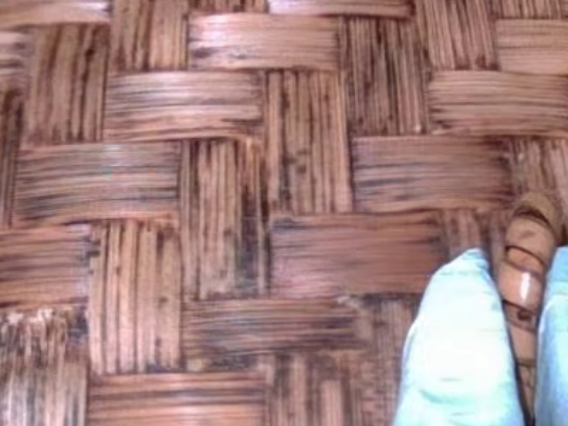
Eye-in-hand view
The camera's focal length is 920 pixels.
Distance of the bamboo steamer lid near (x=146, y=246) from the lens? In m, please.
0.15 m
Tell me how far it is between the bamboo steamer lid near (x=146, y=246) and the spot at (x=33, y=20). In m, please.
0.05 m
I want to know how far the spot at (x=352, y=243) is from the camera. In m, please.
0.15 m
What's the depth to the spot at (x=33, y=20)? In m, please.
0.18 m
